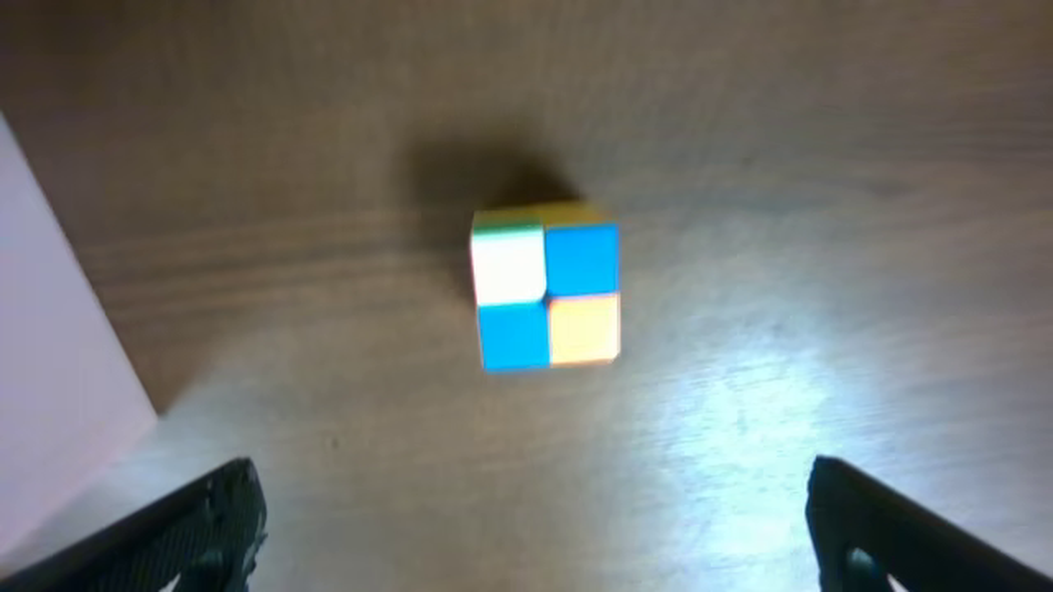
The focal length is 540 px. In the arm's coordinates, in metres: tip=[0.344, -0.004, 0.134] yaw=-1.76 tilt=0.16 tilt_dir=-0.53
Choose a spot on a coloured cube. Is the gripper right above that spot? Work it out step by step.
Coloured cube: at (543, 245)
Spot straight below the gripper: (508, 318)
Gap right in the image: about 0.011 m
Gap up in the image: about 0.026 m
Image right, in the arm's axes = (cos(yaw), sin(yaw)) = (cos(-1.76), sin(-1.76)) = (-0.188, -0.982)
Image up, in the arm's axes = (-sin(yaw), cos(yaw)) = (0.982, -0.188)
Move = gap right * image right + gap up * image up = 0.011 * (-0.188, -0.982) + 0.026 * (0.982, -0.188) = (0.023, -0.016) m
New position = tip + move = (0.344, -0.004) + (0.023, -0.016) = (0.367, -0.020) m
Distance to move = sqrt(0.023^2 + (-0.016)^2) = 0.028 m
Lined up (within 0.02 m)? 0.028 >= 0.02, so no
